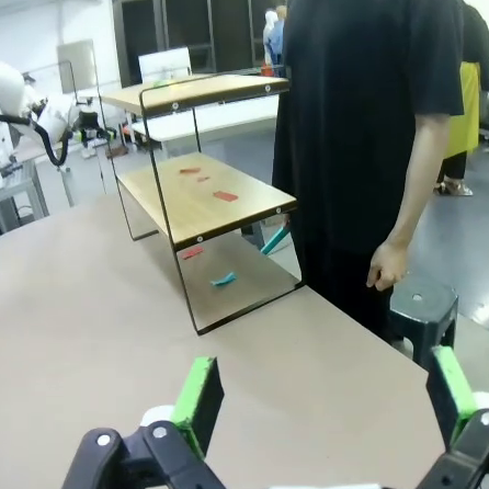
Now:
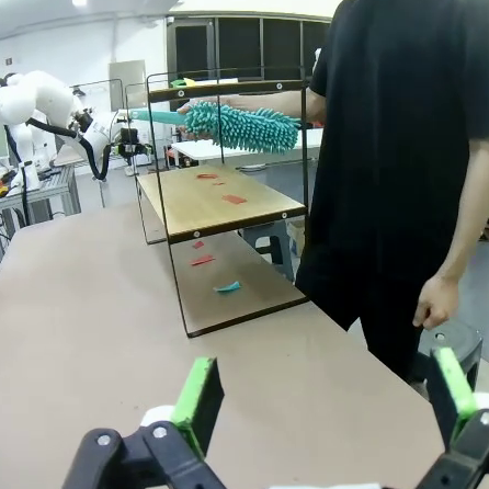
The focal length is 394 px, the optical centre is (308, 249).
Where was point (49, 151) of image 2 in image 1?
[8, 146]
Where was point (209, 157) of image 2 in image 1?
[173, 137]
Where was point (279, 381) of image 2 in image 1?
[294, 369]
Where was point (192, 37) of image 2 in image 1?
[139, 11]
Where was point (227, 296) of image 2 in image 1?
[225, 289]
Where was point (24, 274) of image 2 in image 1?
[15, 288]
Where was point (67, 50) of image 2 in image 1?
[14, 39]
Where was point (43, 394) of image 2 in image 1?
[69, 414]
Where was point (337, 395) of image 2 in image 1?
[349, 376]
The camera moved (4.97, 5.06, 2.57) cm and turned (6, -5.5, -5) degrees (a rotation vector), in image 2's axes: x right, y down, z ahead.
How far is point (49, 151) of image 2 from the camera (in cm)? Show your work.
In image 1: (8, 146)
Lens distortion: too large to triangulate
Estimated depth: about 274.5 cm
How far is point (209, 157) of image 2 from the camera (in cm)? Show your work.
In image 1: (173, 137)
Lens distortion: too large to triangulate
Estimated depth: about 186.6 cm
